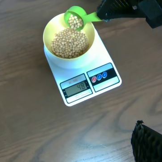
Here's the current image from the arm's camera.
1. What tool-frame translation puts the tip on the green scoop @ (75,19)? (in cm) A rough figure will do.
2 cm right, then 6 cm up, then 22 cm forward.
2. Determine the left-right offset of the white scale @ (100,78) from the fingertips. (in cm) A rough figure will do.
9 cm right.
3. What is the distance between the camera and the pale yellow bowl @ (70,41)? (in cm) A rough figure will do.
36 cm.
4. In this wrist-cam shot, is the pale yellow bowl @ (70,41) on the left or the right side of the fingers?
Right.
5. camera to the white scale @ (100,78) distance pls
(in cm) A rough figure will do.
36 cm.
